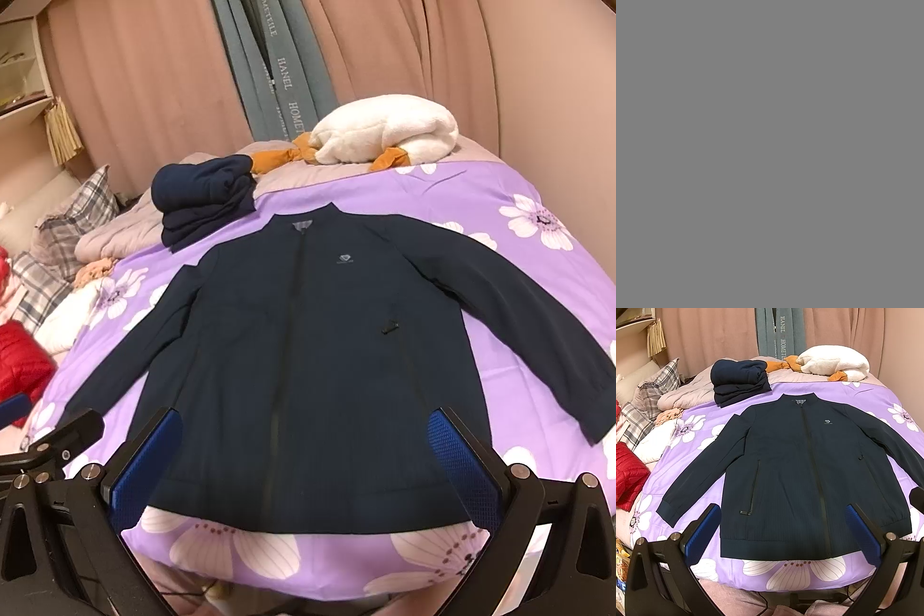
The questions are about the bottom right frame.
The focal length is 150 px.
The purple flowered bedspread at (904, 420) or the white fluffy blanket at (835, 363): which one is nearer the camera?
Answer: purple flowered bedspread
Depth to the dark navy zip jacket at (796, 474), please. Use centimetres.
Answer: 38.6
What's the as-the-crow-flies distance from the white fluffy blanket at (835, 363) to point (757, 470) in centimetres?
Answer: 79.3
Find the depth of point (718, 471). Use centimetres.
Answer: 42.3
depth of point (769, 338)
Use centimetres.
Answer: 102.7
